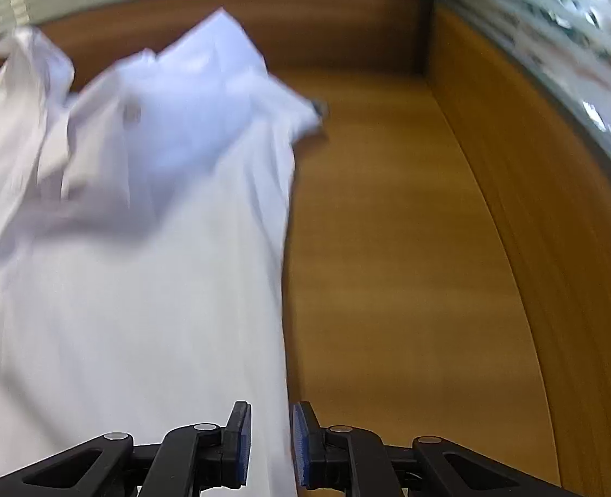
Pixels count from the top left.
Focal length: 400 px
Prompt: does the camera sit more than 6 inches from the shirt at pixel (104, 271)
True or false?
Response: True.

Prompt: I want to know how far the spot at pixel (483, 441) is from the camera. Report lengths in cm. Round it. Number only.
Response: 20

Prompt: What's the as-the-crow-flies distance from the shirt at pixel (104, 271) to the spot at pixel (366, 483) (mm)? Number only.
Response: 254

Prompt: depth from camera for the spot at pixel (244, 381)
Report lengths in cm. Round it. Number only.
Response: 22

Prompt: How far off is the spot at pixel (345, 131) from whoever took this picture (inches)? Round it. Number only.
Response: 16

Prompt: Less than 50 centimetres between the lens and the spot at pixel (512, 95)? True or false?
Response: True.

